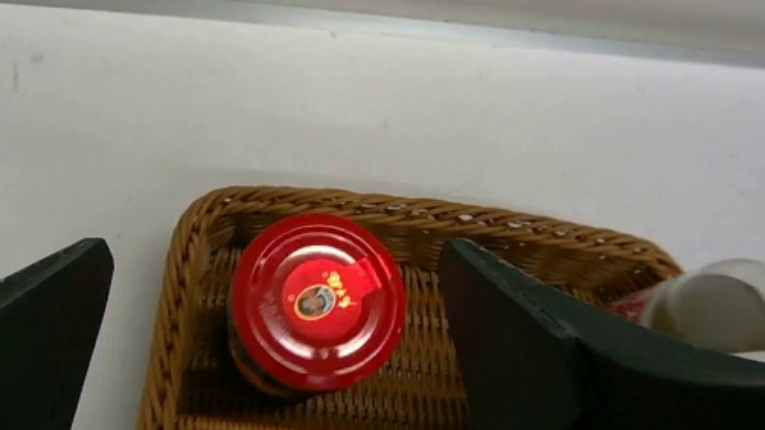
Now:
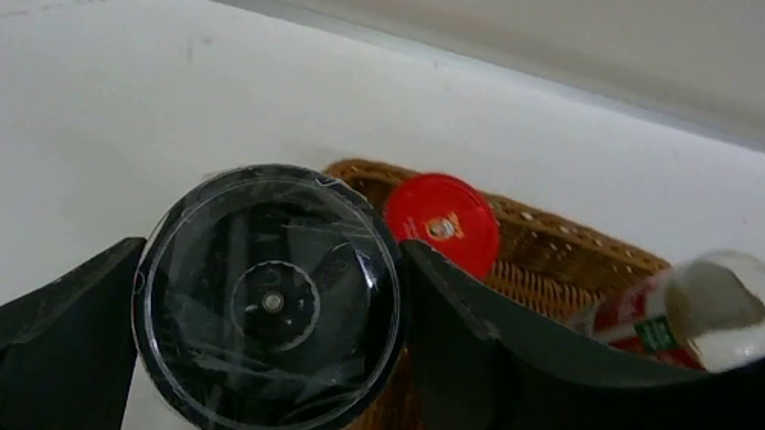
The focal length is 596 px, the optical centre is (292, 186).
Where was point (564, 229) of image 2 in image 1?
[514, 224]
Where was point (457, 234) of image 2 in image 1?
[341, 302]
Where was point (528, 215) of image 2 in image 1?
[466, 216]
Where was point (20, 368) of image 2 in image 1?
on the gripper
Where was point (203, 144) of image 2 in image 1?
[44, 195]
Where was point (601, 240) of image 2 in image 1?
[562, 229]
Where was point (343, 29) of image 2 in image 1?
[213, 10]
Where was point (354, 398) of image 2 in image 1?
moved
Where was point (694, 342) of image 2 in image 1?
hidden
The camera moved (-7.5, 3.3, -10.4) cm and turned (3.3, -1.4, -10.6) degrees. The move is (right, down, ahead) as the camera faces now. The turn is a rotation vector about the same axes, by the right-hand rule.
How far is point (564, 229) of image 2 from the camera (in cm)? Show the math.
In image 1: (514, 224)
Lens distortion: small
Corrected for the turn = (514, 224) rotated by (-3.3, 1.4, 10.6) degrees = (518, 301)
Parallax in y = 301 - 229 = 72 px
Pixels from centre = 301 - 186 = 115 px
Depth = (focal length * move down - pixels from centre * move ahead) / parallax = (596 * 3.3 - 115 * (-10.4)) / 72 = (1966.8 - (-1196)) / 72 = 3162.8 / 72 = 43.9 cm
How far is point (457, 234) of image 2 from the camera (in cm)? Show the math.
In image 1: (341, 302)
Lens distortion: small
Corrected for the turn = (341, 302) rotated by (-3.3, 1.4, 10.6) degrees = (331, 347)
Parallax in x = 331 - 457 = -126 px
Pixels from centre = 331 - 292 = 39 px
Depth = (focal length * move right - pixels from centre * move ahead) / parallax = (596 * (-7.5) - 39 * (-10.4)) / (-126) = (-4470 - (-405.6)) / (-126) = -4064.4 / (-126) = 32.3 cm
